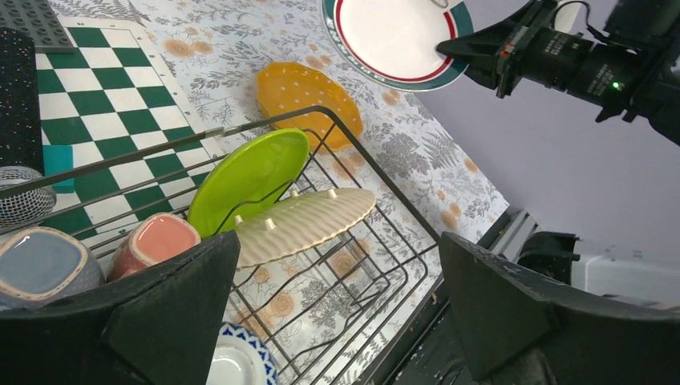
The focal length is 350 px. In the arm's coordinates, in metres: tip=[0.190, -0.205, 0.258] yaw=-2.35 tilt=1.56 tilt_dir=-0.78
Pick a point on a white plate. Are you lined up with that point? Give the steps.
White plate: pixel (388, 32)
Going straight down, the gripper lands at: (229, 344)
Error right in the image ≈ 0.090 m
Error up in the image ≈ 0.356 m
Image right, in the arm's axes = (cos(yaw), sin(yaw)) = (cos(-2.35), sin(-2.35)) = (-0.703, -0.711)
Image up, in the arm's axes = (-sin(yaw), cos(yaw)) = (0.711, -0.703)
Move = error right · image right + error up · image up = 0.090 · (-0.703, -0.711) + 0.356 · (0.711, -0.703) = (0.190, -0.314) m
New position = tip + move = (0.190, -0.205) + (0.190, -0.314) = (0.380, -0.519) m
Length of the move = √(0.190² + (-0.314)²) = 0.367 m
Lined up (within 0.02 m)? 0.367 ≥ 0.02, so no
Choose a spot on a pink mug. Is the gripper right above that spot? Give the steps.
Pink mug: pixel (163, 237)
Going straight down, the gripper lands at: (229, 344)
Error right in the image ≈ -0.070 m
Error up in the image ≈ 0.054 m
Image right, in the arm's axes = (cos(yaw), sin(yaw)) = (cos(-2.35), sin(-2.35)) = (-0.703, -0.711)
Image up, in the arm's axes = (-sin(yaw), cos(yaw)) = (0.711, -0.703)
Move = error right · image right + error up · image up = -0.070 · (-0.703, -0.711) + 0.054 · (0.711, -0.703) = (0.088, 0.012) m
New position = tip + move = (0.190, -0.205) + (0.088, 0.012) = (0.278, -0.193) m
Length of the move = √(0.088² + 0.012²) = 0.089 m
Lined up (within 0.02 m)? 0.089 ≥ 0.02, so no
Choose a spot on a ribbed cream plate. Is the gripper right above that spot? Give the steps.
Ribbed cream plate: pixel (308, 218)
Going straight down, the gripper lands at: (229, 344)
Error right in the image ≈ 0.030 m
Error up in the image ≈ 0.089 m
Image right, in the arm's axes = (cos(yaw), sin(yaw)) = (cos(-2.35), sin(-2.35)) = (-0.703, -0.711)
Image up, in the arm's axes = (-sin(yaw), cos(yaw)) = (0.711, -0.703)
Move = error right · image right + error up · image up = 0.030 · (-0.703, -0.711) + 0.089 · (0.711, -0.703) = (0.042, -0.084) m
New position = tip + move = (0.190, -0.205) + (0.042, -0.084) = (0.232, -0.289) m
Length of the move = √(0.042² + (-0.084)²) = 0.094 m
Lined up (within 0.02 m)? 0.094 ≥ 0.02, so no
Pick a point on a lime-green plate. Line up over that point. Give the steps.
Lime-green plate: pixel (265, 164)
Going straight down, the gripper lands at: (229, 344)
Error right in the image ≈ -0.008 m, ignoring height (the point only appears right of the landing spot because of the viewpoint)
Error up in the image ≈ 0.158 m
Image right, in the arm's axes = (cos(yaw), sin(yaw)) = (cos(-2.35), sin(-2.35)) = (-0.703, -0.711)
Image up, in the arm's axes = (-sin(yaw), cos(yaw)) = (0.711, -0.703)
Move = error right · image right + error up · image up = -0.008 · (-0.703, -0.711) + 0.158 · (0.711, -0.703) = (0.118, -0.105) m
New position = tip + move = (0.190, -0.205) + (0.118, -0.105) = (0.308, -0.310) m
Length of the move = √(0.118² + (-0.105)²) = 0.158 m
Lined up before moving (within 0.02 m)? 0.158 ≥ 0.02, so no
